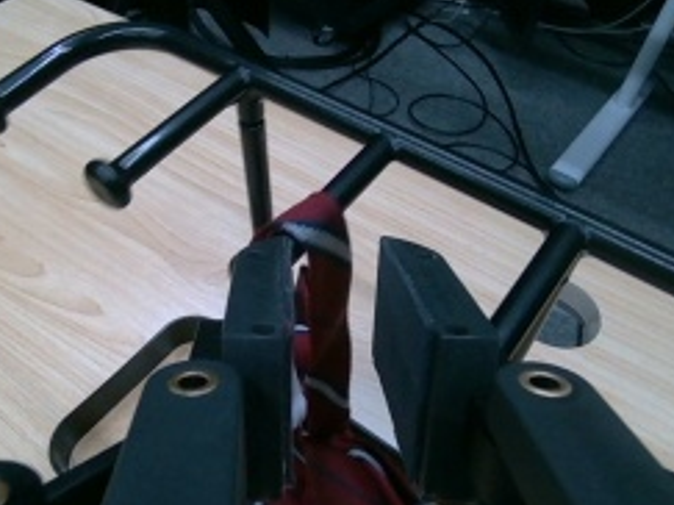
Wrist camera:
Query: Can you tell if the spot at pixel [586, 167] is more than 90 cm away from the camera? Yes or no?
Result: yes
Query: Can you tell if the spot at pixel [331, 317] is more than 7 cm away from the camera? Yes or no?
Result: yes
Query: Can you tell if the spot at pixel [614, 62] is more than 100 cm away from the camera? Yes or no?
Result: yes
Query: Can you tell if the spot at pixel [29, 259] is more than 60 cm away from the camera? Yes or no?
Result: no
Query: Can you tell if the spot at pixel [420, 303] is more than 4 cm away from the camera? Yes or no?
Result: yes
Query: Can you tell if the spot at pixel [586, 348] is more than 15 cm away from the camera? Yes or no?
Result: yes
